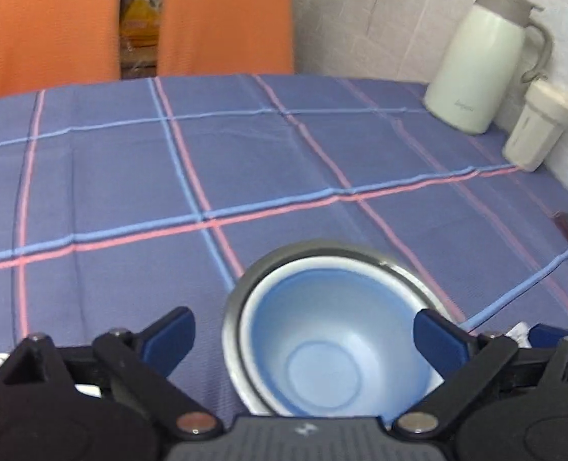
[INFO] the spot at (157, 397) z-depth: 7 centimeters
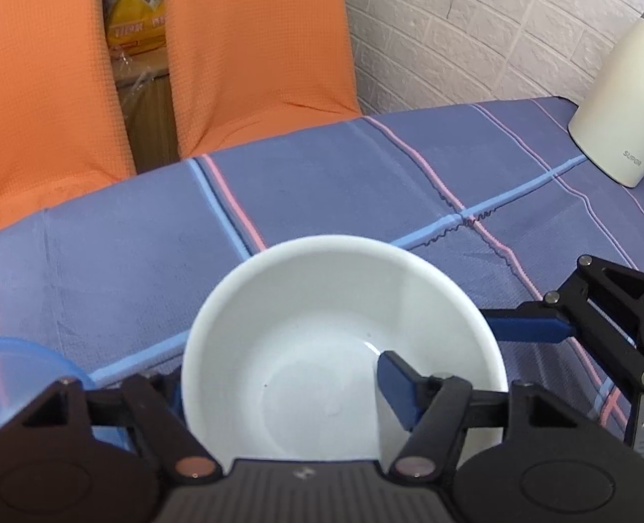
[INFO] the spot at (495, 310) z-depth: 16 centimeters
